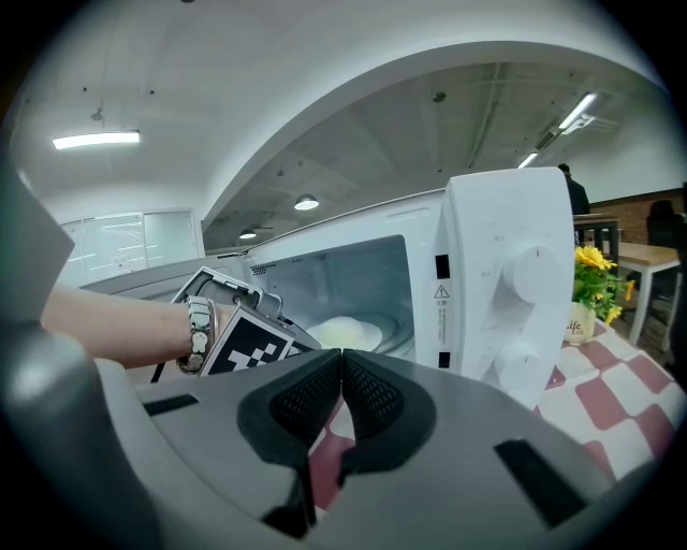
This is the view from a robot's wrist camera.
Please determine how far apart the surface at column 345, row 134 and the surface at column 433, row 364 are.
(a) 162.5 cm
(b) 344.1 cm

b

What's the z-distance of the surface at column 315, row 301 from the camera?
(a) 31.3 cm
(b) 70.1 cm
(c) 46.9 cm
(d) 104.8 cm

c

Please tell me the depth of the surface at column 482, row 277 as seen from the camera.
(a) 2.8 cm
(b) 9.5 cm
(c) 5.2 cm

b

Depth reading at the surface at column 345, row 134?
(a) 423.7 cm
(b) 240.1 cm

b

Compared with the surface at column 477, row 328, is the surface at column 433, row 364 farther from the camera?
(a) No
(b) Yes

b

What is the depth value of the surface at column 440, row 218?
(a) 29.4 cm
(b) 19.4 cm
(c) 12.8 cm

c

